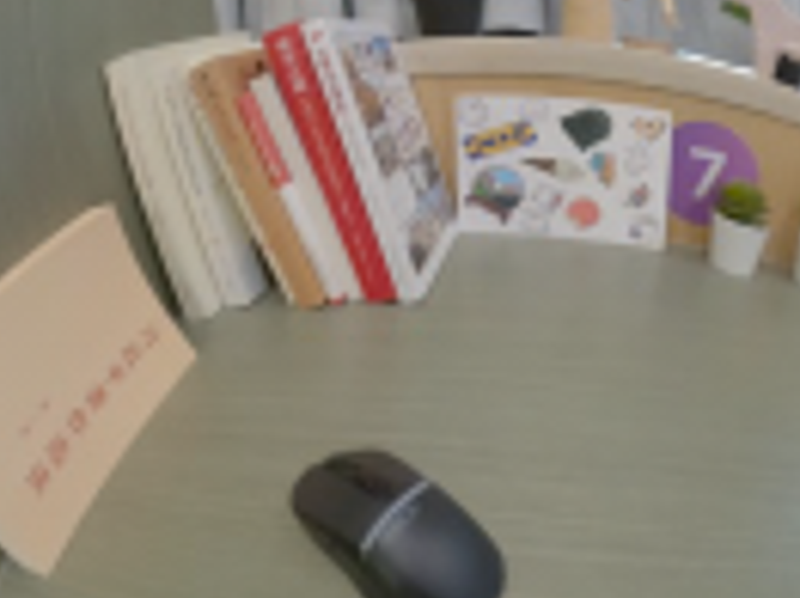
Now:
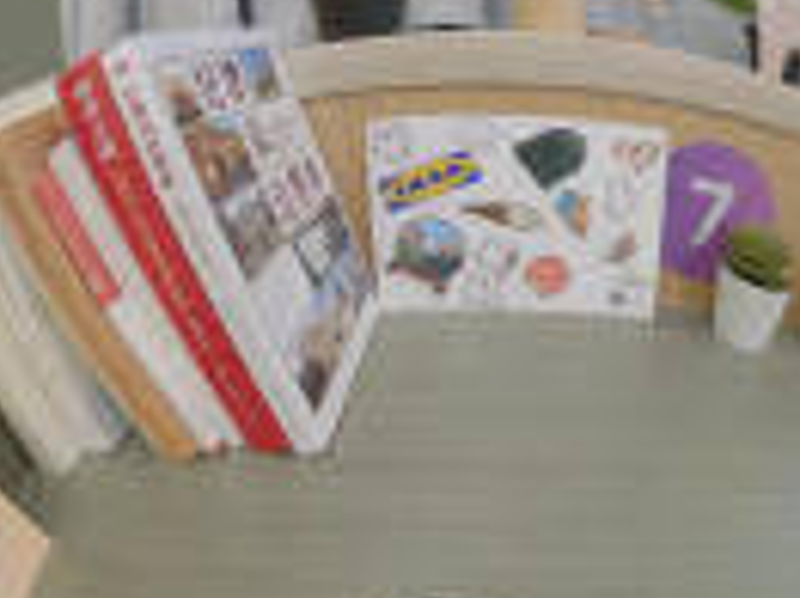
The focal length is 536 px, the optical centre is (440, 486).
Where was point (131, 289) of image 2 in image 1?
[299, 177]
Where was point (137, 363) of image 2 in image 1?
[293, 229]
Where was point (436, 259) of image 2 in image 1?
[502, 196]
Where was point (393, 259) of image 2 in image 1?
[470, 195]
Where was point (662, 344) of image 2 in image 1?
[670, 269]
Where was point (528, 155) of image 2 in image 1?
[570, 126]
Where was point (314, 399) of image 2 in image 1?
[417, 266]
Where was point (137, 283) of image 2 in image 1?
[305, 174]
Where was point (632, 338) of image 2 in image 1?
[647, 263]
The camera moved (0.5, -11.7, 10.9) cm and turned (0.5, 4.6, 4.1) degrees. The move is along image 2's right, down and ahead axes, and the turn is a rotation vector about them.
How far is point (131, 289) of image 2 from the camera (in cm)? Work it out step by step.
In image 1: (299, 177)
Lens distortion: too large to triangulate
Estimated depth ≈ 21.3 cm
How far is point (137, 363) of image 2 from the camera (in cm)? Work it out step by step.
In image 1: (293, 229)
Lens distortion: too large to triangulate
Estimated depth ≈ 24.1 cm
